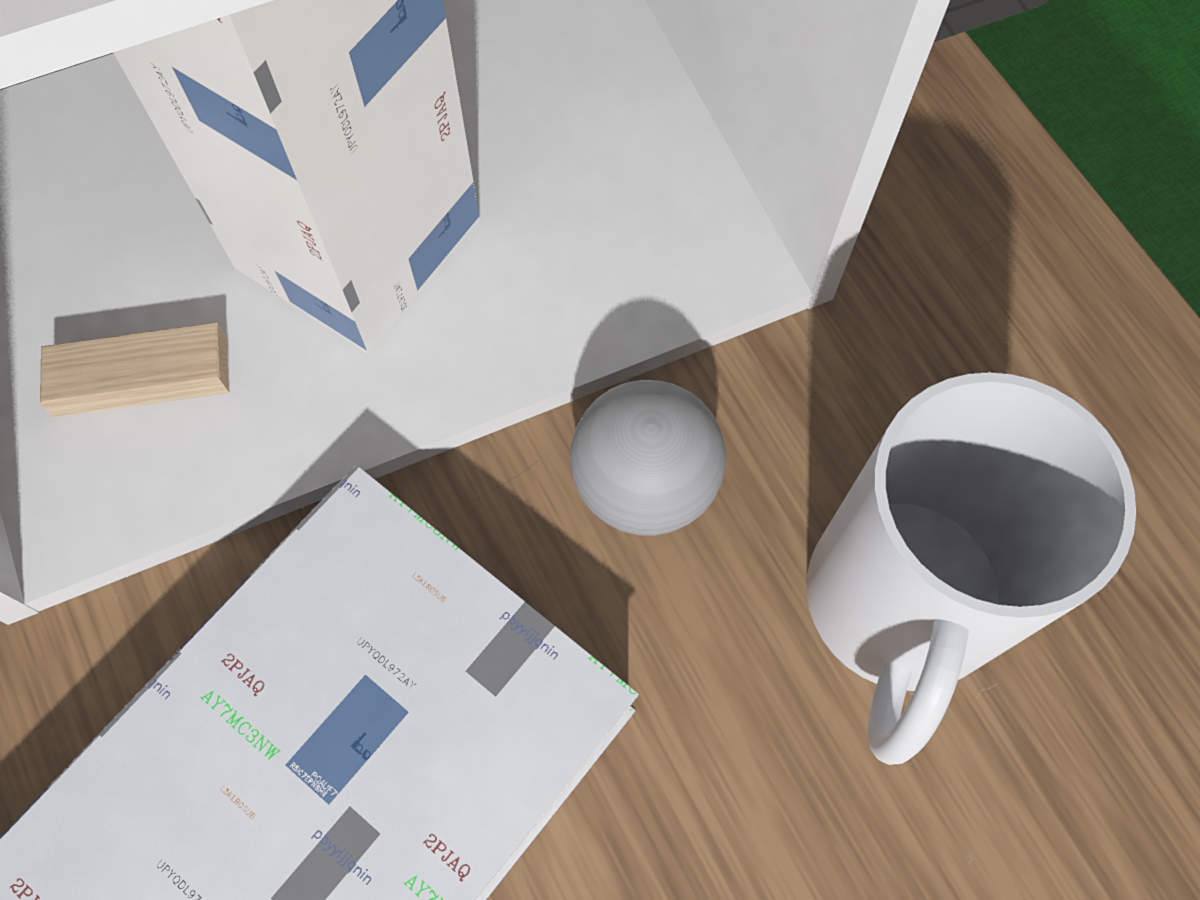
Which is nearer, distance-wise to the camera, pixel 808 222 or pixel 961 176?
pixel 808 222

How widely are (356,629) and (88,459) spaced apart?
134 mm

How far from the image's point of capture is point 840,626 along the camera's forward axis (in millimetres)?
401

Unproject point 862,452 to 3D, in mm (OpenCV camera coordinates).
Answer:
(103, 1, 455)

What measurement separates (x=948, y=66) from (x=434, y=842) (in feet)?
1.30

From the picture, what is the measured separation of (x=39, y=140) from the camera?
1.618ft

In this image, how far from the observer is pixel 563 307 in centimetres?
46.5

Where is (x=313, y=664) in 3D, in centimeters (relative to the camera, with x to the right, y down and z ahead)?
(-9.6, 7.2, 38.8)

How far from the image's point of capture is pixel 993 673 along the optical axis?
423 millimetres

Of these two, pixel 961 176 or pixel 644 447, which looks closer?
pixel 644 447

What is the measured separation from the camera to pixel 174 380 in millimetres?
437

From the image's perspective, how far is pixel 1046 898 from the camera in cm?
39.5

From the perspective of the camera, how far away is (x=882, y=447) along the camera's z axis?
33.3 centimetres

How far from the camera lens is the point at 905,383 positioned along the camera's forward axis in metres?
0.47

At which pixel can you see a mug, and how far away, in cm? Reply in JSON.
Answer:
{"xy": [981, 526], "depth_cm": 42.7}

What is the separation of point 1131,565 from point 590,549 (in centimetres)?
20.5

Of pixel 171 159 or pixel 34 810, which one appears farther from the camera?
pixel 171 159

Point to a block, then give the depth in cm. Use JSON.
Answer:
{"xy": [134, 369], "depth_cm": 43.9}

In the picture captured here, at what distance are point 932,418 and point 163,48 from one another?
0.823 feet
